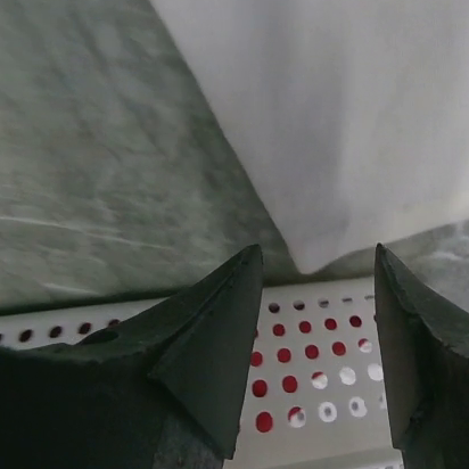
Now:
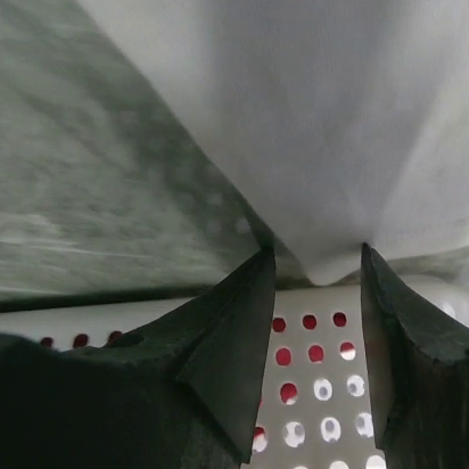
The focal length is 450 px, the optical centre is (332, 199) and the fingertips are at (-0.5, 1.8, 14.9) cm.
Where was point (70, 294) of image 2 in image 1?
[100, 294]
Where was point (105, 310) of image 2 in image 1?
[117, 307]
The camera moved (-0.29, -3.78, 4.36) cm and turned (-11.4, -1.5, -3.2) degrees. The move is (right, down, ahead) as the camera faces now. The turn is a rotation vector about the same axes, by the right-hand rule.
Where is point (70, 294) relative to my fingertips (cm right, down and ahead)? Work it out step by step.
Match in image 1: (100, 294)
Lens distortion: small
With the camera's turn undone = (100, 294) rotated by (11.4, 1.5, 3.2) degrees = (117, 190)
Shift in y = 190 - 294 = -104 px
Pixels from centre = 190 - 199 = -9 px
Depth = (focal length * move down - pixels from centre * move ahead) / shift = (450 * (-3.78) - (-9) * 4.36) / (-104) = (-1701 - (-39.24)) / (-104) = -1661.76 / (-104) = 16.0 cm
Right of the camera = (x - centre x) * depth / focal length = (70 - 332) * 16.0 / 450 = -9.3 cm
Down from the camera = (y - centre y) * depth / focal length = (294 - 199) * 16.0 / 450 = 3.4 cm
From the fingertips = (right, down, depth) - fingertips = (-9.3, 3.4, 16.0) - (-0.5, 1.8, 14.9) = (-8.8, 1.6, 1.1) cm
Between the fingers? no
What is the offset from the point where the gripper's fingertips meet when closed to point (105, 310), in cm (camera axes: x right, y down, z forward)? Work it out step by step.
Match in image 1: (117, 307)
Lens distortion: small
With the camera's turn undone = (117, 307) rotated by (11.4, 1.5, 3.2) degrees = (133, 203)
Shift in y = 203 - 310 = -107 px
Pixels from centre = 203 - 199 = 4 px
Depth = (focal length * move down - pixels from centre * move ahead) / shift = (450 * (-3.78) - 4 * 4.36) / (-107) = (-1701 - 17.44) / (-107) = -1718.44 / (-107) = 16.1 cm
Right of the camera = (x - centre x) * depth / focal length = (105 - 332) * 16.1 / 450 = -8.1 cm
Down from the camera = (y - centre y) * depth / focal length = (310 - 199) * 16.1 / 450 = 4.0 cm
From the fingertips = (right, down, depth) - fingertips = (-8.1, 4.0, 16.1) - (-0.5, 1.8, 14.9) = (-7.6, 2.2, 1.2) cm
Between the fingers? no
